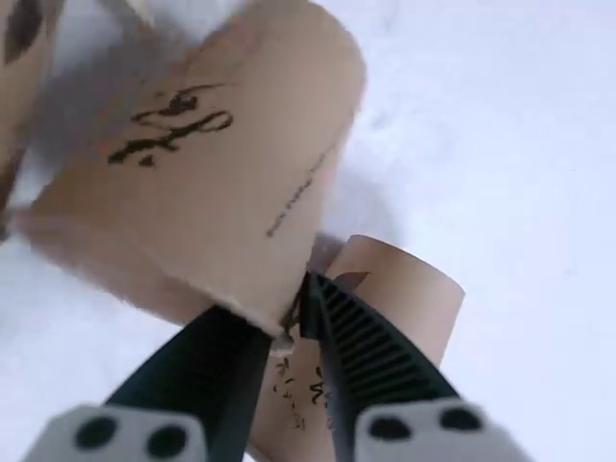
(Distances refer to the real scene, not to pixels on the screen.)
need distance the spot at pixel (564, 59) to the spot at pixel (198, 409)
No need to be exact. Estimated: 27 centimetres.
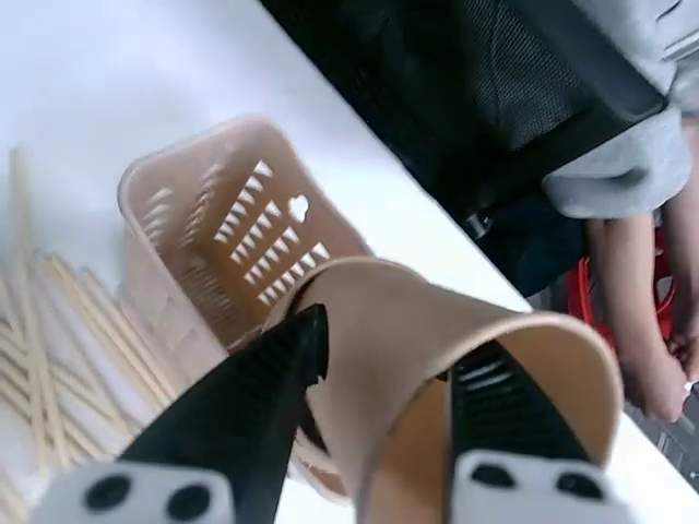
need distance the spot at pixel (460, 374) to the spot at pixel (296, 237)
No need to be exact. Estimated: 17 centimetres.
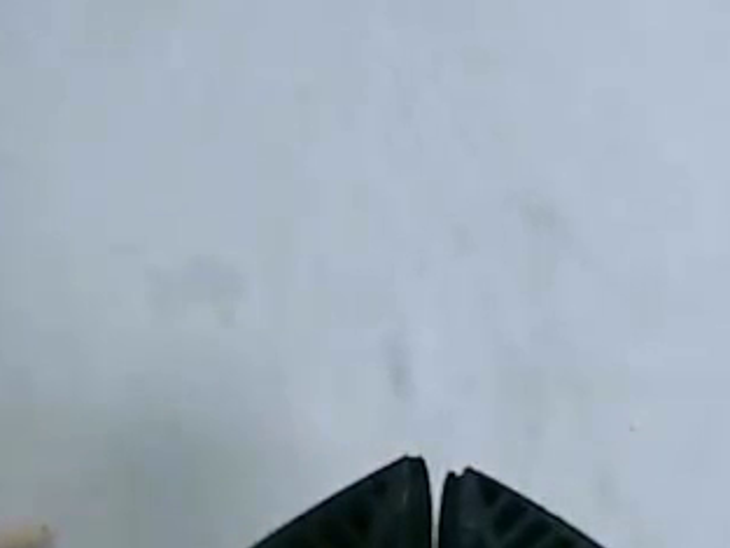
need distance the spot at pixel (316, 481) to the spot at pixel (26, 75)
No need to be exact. Estimated: 10 centimetres.
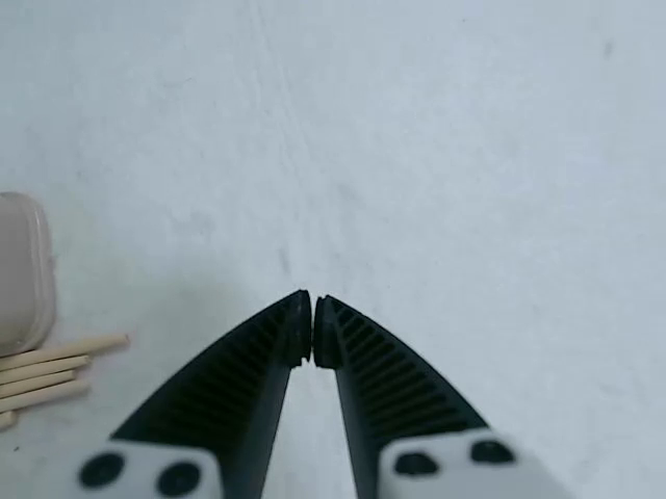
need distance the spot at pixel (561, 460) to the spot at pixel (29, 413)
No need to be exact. Estimated: 22 centimetres.
